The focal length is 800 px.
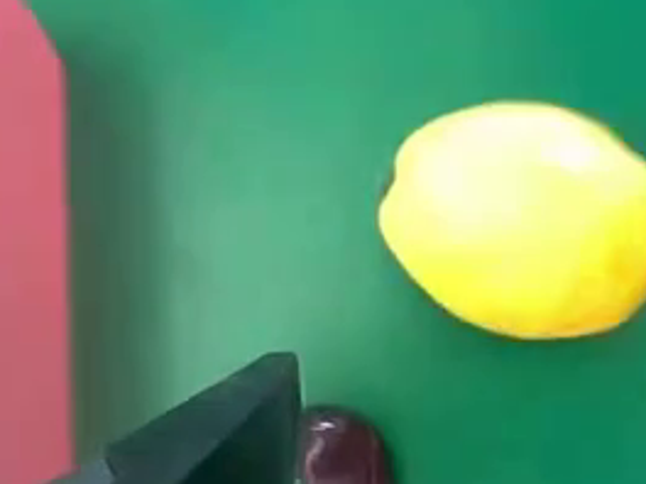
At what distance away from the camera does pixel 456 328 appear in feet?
0.677

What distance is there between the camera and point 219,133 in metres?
0.221

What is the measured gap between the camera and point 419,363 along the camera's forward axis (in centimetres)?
20.6

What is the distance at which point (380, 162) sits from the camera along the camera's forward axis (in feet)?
0.704

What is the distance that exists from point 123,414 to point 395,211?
3.59 inches

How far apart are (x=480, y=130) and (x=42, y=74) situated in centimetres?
11.2

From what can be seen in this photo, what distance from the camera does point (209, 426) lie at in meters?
0.083

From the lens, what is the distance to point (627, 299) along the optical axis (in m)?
0.164

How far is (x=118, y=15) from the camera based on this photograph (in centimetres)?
22.8

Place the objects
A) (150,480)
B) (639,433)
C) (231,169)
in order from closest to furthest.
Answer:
(150,480) < (639,433) < (231,169)

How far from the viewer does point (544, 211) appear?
0.529ft

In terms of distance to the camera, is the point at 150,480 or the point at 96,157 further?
the point at 96,157

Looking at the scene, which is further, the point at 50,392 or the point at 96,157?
the point at 96,157

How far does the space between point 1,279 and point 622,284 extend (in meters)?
0.129

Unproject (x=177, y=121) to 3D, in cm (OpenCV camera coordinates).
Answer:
(-3.8, -3.3, 22.2)

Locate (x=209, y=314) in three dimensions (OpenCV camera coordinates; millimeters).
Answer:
(-29, 19, 214)

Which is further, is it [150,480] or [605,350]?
[605,350]

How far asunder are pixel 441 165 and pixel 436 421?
0.071 m

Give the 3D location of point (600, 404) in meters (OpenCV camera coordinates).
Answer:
(0.073, 0.043, 0.200)

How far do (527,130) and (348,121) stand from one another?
0.200ft

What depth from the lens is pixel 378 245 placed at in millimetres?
212

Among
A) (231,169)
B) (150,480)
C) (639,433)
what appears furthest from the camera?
(231,169)

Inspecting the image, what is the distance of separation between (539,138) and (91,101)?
0.124 metres
